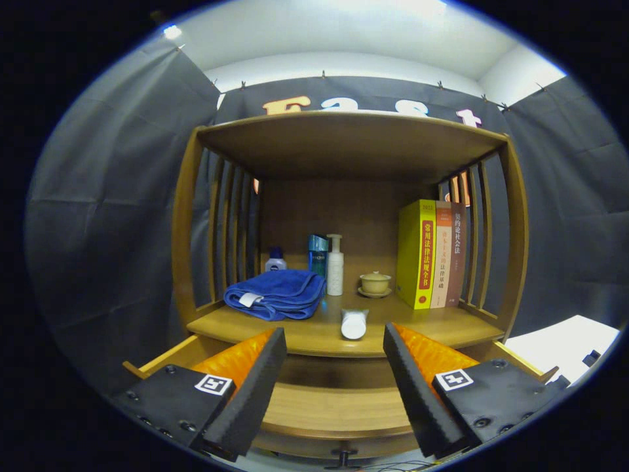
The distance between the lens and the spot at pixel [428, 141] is 13.9in.
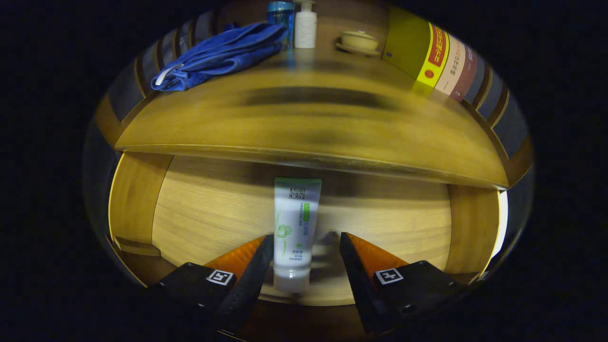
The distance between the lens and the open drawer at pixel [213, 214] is 6.4in.
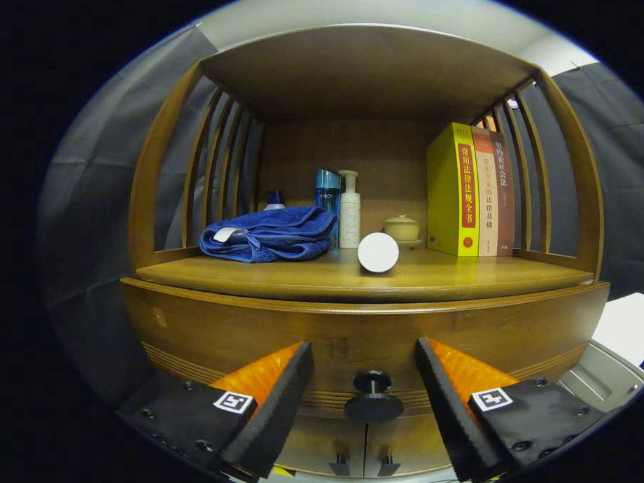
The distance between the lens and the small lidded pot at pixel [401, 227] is 16.5in.
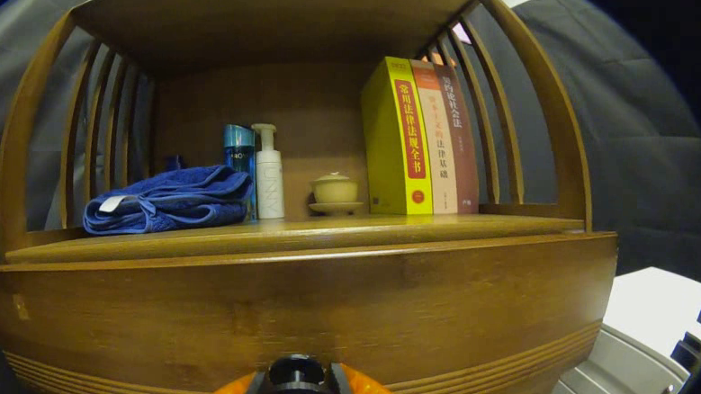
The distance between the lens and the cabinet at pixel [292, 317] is 5.5in.
